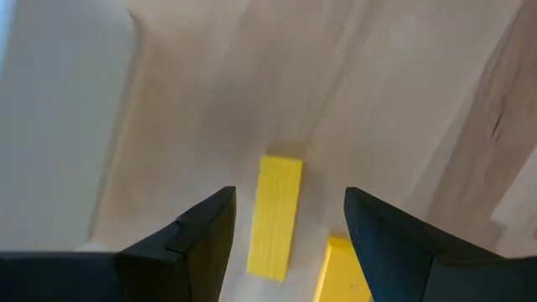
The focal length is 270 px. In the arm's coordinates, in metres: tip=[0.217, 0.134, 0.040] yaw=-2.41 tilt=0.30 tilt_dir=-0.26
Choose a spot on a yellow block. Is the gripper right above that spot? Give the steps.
Yellow block: pixel (280, 169)
Spot straight below the gripper: (302, 179)
Gap right in the image ≈ -0.011 m
Gap up in the image ≈ 0.006 m
Image right, in the arm's axes = (cos(yaw), sin(yaw)) = (cos(-2.41), sin(-2.41)) = (-0.744, -0.668)
Image up, in the arm's axes = (-sin(yaw), cos(yaw)) = (0.668, -0.744)
Move = gap right × image right + gap up × image up = -0.011 × (-0.744, -0.668) + 0.006 × (0.668, -0.744) = (0.012, 0.003) m
Target = tip + move = (0.217, 0.134) + (0.012, 0.003) = (0.229, 0.137) m
Distance to move = √(0.012² + 0.003²) = 0.012 m
Lined up (within 0.02 m)? 0.012 < 0.02, so yes
